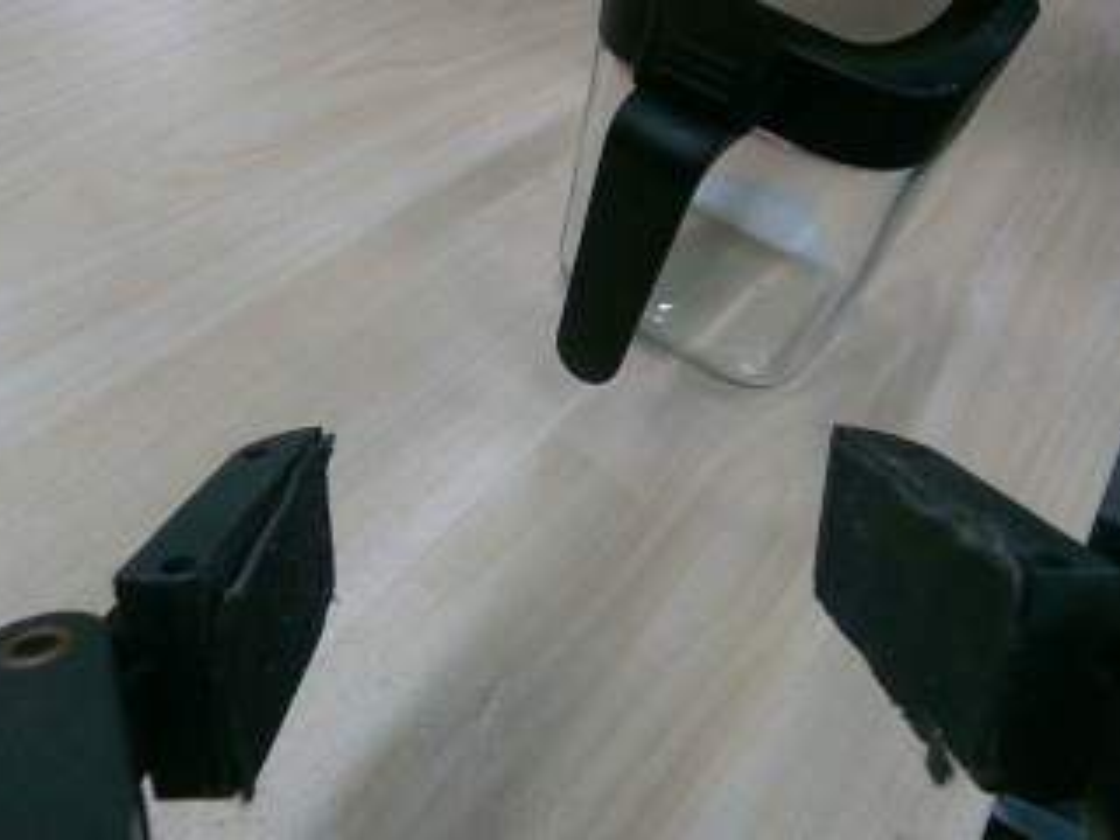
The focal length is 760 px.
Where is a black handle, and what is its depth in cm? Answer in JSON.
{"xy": [663, 148], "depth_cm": 12.7}
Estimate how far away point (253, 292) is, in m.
0.196
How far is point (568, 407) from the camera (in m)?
0.184
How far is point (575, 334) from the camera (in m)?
0.158
